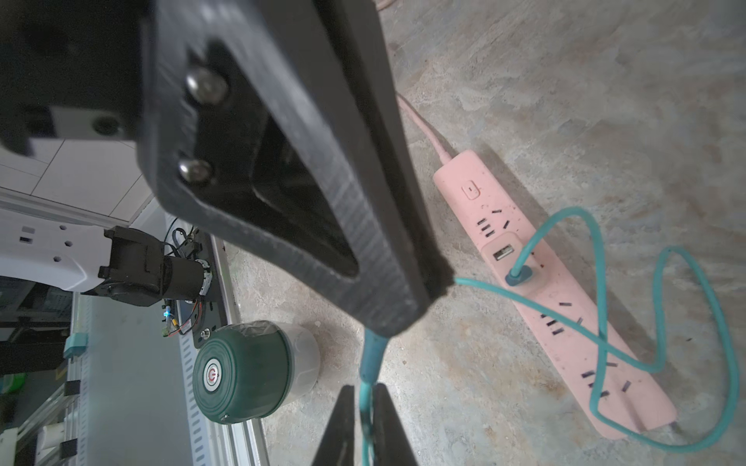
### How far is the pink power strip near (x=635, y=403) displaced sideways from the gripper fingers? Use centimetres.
17.6 cm to the right

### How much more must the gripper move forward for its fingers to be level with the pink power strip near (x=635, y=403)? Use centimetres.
4.7 cm

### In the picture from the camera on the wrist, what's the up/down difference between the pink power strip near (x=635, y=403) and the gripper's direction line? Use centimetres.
7.1 cm down

